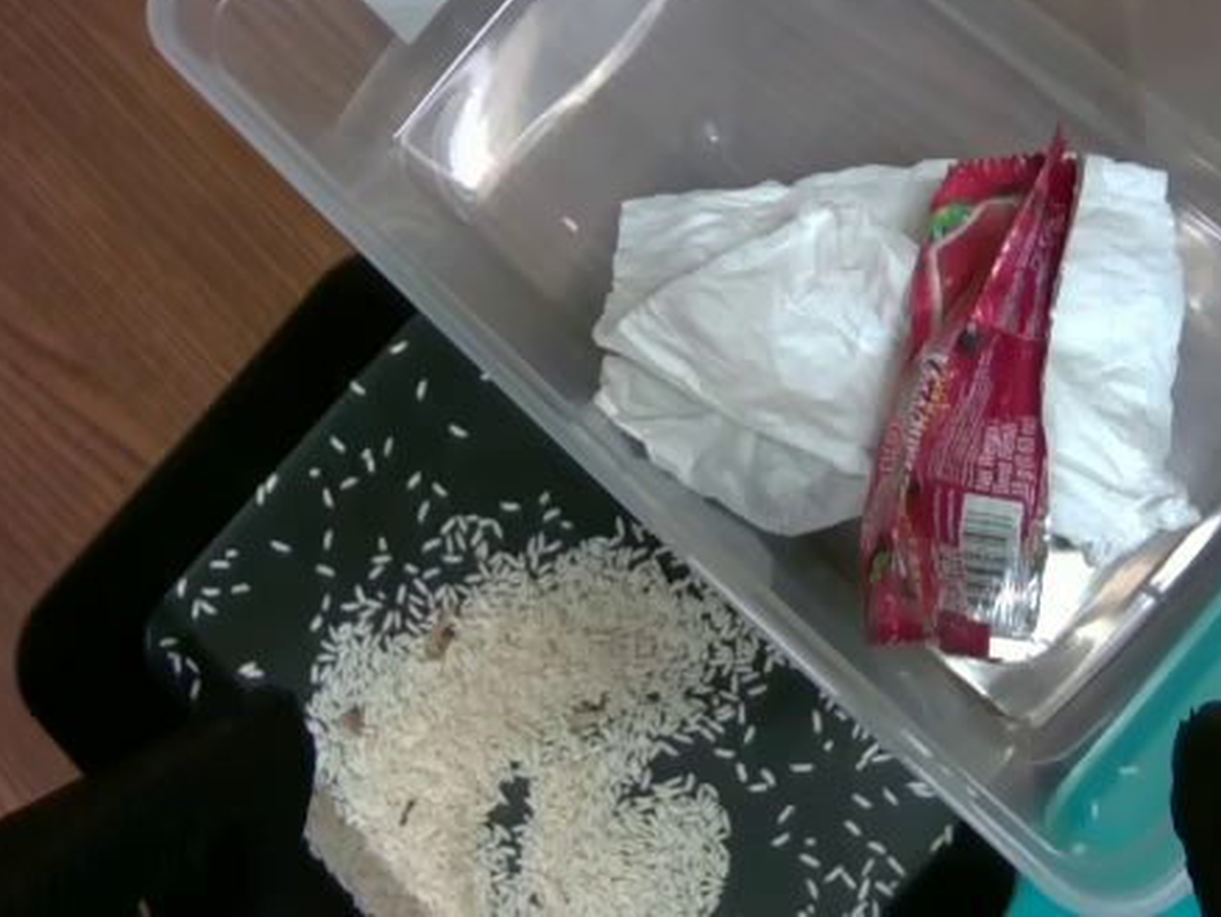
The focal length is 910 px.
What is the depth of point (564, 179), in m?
0.308
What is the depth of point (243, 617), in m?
0.313
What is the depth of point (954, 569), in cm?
23.4
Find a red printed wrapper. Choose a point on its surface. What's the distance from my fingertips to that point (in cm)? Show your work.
Where the fingertips would meet: at (738, 738), depth ≈ 9.5 cm
Red printed wrapper: at (957, 489), depth ≈ 24.0 cm
Forward = object depth - fingertip depth = 24.0 - 9.5 = 14.5 cm
Right of the fingertips ≈ 5.6 cm
Down from the fingertips ≈ -1.5 cm
Total distance = sqrt(forward^2 + right^2 + down^2) = sqrt(14.5^2 + 5.6^2 + (-1.5)^2) = 15.6 cm
